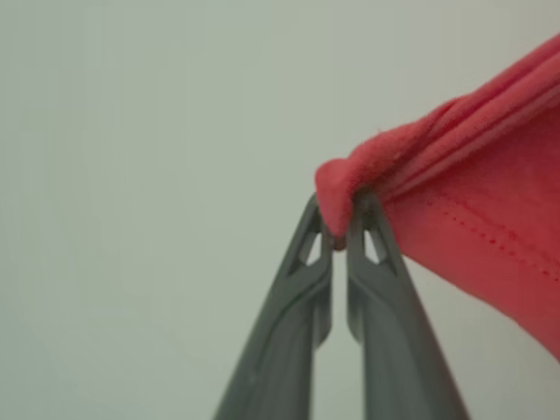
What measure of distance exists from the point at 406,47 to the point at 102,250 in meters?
0.280

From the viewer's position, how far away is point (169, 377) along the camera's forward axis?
39.2cm

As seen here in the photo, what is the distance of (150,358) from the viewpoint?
0.392m

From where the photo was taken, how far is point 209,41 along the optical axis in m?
0.348

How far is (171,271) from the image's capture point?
1.236ft

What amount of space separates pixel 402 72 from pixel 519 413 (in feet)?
0.878

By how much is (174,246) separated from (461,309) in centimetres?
22.3

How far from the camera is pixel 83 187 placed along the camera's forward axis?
0.384 metres

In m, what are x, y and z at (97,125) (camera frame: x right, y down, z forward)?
(-0.139, -0.066, 0.376)

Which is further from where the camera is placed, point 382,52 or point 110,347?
point 110,347

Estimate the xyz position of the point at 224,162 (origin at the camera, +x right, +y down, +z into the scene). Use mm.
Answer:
(-41, -36, 357)

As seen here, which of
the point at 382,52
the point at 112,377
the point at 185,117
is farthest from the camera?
the point at 112,377

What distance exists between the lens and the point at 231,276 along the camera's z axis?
366mm

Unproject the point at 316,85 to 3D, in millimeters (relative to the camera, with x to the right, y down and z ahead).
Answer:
(27, -90, 334)

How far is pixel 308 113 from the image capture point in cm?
33.8

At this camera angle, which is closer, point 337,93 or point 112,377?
point 337,93

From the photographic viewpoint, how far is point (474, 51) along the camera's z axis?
31.6 cm

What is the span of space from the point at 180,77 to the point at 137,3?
65 millimetres

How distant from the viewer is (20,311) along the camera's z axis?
412mm

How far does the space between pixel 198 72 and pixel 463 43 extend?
193 millimetres

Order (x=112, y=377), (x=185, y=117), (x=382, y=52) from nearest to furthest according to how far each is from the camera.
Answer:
(x=382, y=52)
(x=185, y=117)
(x=112, y=377)

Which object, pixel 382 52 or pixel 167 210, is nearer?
pixel 382 52

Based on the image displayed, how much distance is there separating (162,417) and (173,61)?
0.285m
